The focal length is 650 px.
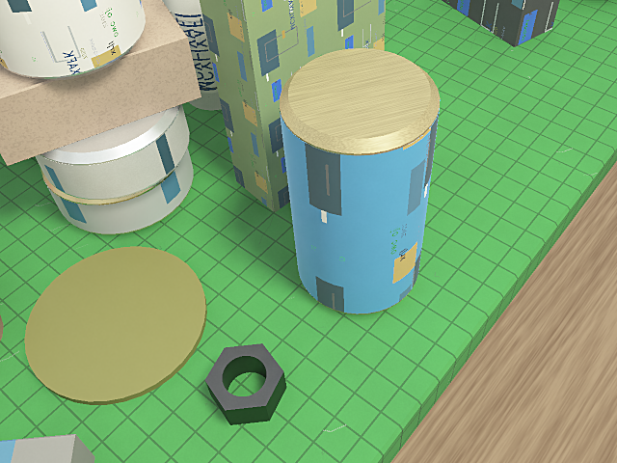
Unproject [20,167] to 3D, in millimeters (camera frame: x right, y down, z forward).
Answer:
(-189, -42, 425)

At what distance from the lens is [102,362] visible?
1.065 ft

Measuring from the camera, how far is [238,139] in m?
0.36

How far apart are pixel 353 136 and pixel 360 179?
1.9 centimetres

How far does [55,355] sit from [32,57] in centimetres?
14.6

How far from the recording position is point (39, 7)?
0.882ft

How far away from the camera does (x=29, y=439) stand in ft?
0.90

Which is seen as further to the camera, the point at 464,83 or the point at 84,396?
the point at 464,83

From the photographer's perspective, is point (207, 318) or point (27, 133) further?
point (207, 318)

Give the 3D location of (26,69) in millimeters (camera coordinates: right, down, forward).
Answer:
(-128, -73, 294)

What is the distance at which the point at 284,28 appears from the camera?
306 millimetres

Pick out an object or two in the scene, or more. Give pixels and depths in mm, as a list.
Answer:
- coaster (116, 325): 338 mm

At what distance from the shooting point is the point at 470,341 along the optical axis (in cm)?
33.0

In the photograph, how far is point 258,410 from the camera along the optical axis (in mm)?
294

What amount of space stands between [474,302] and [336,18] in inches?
6.40

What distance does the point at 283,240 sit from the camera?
14.69 inches

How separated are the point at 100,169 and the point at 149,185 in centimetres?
3.0

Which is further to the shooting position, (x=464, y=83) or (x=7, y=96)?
(x=464, y=83)
